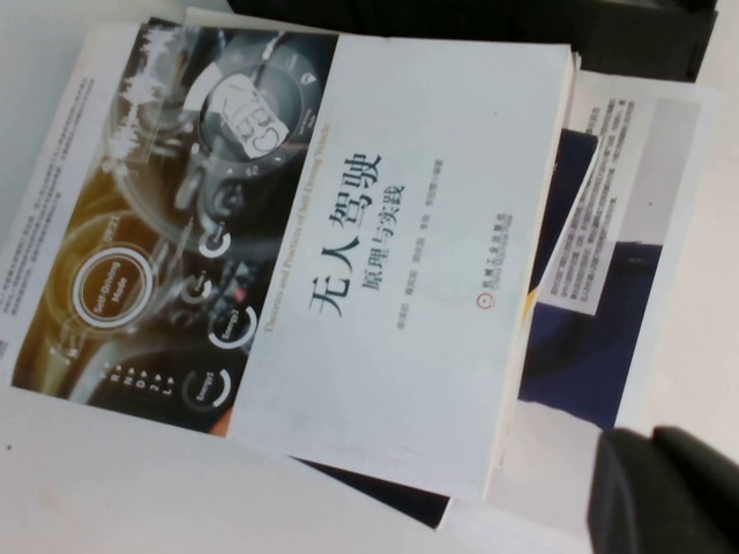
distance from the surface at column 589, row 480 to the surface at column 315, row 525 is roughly 14.2 cm
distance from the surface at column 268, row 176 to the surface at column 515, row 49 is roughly 12.2 cm
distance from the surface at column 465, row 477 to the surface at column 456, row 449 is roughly 1.0 cm
